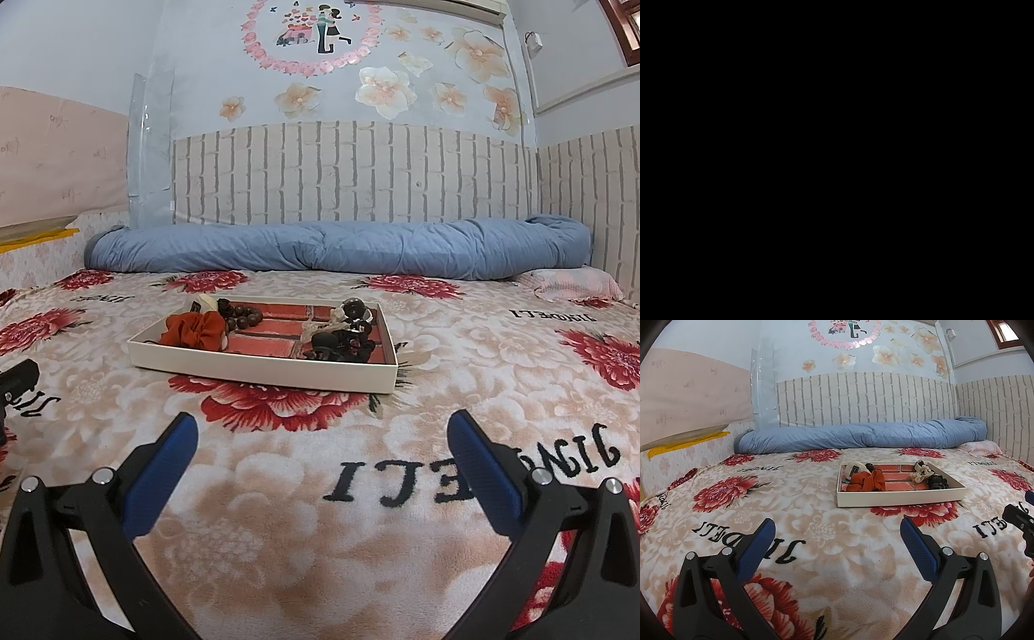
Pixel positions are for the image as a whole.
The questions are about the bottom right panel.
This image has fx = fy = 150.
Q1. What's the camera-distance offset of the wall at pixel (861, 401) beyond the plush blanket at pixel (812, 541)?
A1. 991 mm

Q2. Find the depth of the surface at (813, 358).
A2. 1081 mm

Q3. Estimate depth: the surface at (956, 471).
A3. 448 mm

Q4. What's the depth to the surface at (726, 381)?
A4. 763 mm

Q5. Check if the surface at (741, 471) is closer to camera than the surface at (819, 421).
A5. yes

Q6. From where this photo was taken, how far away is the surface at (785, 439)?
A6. 934 mm

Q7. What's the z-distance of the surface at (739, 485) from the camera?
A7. 443 mm

